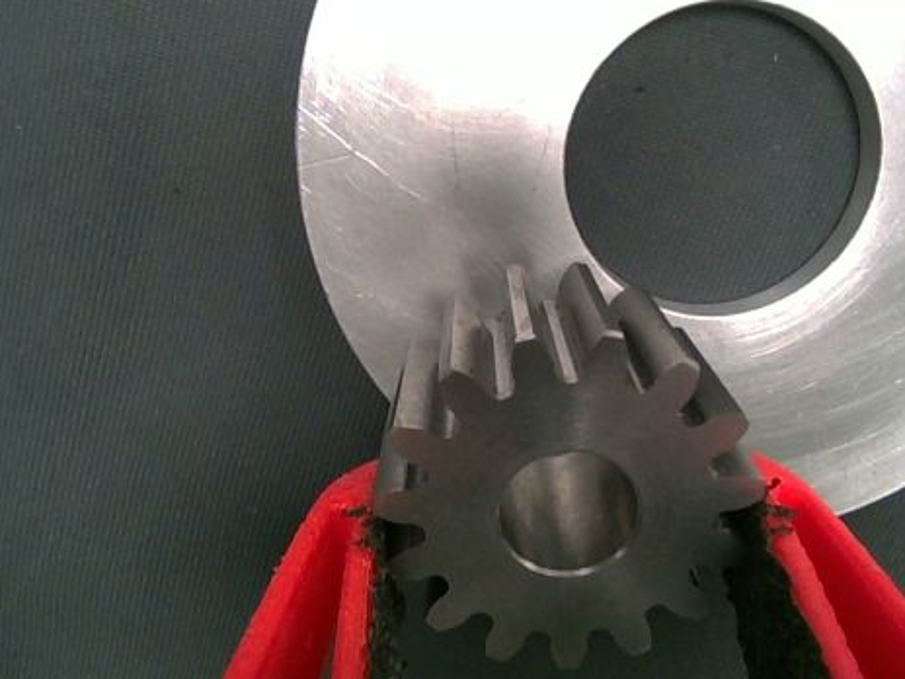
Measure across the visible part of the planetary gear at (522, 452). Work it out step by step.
True span ≈ 4.1 cm
Opposite edges: (397, 391), (732, 555)
Span in pixels = √((732 − 397)² + (555 − 391)²) = 373 px
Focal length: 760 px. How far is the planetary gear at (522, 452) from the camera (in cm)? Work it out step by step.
Depth = focal length × true span / span in pixels = 760 × 4.1 / 373 = 8.4 cm
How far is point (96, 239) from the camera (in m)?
0.115
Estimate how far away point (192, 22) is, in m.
0.107
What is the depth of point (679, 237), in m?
0.117
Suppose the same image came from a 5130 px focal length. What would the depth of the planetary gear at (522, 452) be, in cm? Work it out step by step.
Depth = focal length × true span / span in pixels = 5130 × 4.1 / 373 = 56.4 cm
